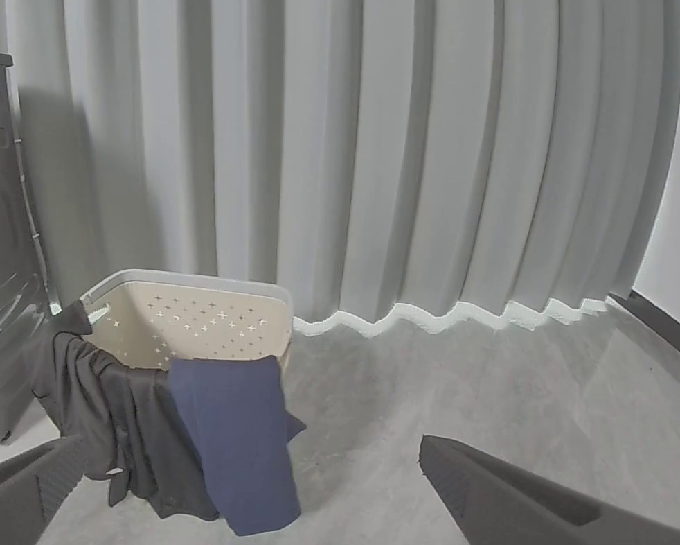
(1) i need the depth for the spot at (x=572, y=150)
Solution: 43.1 inches
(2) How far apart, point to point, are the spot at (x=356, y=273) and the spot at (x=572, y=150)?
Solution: 32.6 inches
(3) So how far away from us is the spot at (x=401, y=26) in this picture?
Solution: 32.8 inches
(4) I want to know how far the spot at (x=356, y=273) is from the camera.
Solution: 45.7 inches
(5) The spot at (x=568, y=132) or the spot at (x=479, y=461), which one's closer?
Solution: the spot at (x=479, y=461)
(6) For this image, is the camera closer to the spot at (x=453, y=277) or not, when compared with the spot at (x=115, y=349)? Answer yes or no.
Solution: no
